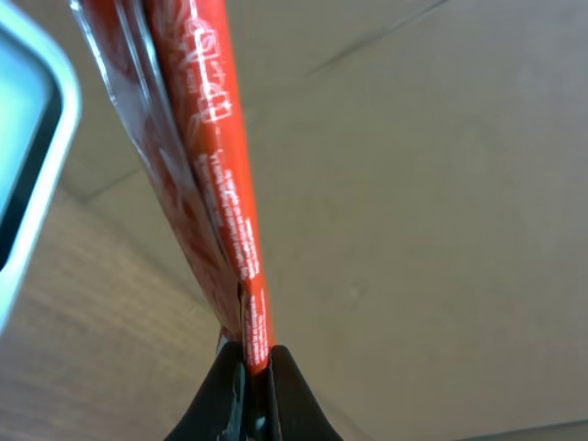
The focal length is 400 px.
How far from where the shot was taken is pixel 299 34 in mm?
198

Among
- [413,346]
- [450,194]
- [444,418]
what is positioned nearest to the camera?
[450,194]

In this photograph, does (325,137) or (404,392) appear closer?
(325,137)

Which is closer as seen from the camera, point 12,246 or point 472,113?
point 12,246

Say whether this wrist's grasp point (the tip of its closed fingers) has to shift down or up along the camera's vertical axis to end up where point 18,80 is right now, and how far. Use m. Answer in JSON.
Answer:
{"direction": "up", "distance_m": 0.080}

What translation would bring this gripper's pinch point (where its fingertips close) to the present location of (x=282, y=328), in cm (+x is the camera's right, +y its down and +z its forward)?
(-0.4, 7.0, 28.9)

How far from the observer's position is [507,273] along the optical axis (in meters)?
0.343

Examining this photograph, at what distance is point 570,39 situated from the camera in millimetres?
211

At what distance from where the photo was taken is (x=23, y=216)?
0.119 metres

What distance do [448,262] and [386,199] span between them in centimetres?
9.4

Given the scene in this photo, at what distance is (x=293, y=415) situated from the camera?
0.061 metres

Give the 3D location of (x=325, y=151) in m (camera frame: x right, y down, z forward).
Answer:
(0.019, -0.043, 0.247)

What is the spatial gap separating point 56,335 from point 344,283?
22.0 centimetres

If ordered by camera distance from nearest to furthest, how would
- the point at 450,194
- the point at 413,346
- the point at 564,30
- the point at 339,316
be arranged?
1. the point at 564,30
2. the point at 450,194
3. the point at 339,316
4. the point at 413,346

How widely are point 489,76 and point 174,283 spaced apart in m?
0.242

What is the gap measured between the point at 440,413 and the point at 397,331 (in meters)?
0.229

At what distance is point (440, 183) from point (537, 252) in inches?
4.75

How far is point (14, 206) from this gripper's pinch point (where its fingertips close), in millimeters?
91

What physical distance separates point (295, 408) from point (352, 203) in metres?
0.222

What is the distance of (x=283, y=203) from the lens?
10.78 inches

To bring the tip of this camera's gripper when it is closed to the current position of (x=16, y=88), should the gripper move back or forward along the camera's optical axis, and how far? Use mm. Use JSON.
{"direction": "forward", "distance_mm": 25}

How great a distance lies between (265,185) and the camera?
261 mm

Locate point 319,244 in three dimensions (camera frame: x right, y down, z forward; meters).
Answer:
(0.018, 0.018, 0.304)

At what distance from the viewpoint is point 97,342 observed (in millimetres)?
210

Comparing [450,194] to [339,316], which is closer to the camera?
[450,194]

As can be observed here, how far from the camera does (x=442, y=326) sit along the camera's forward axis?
396 mm

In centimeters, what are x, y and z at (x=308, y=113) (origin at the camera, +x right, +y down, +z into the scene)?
(0.8, -6.1, 22.8)
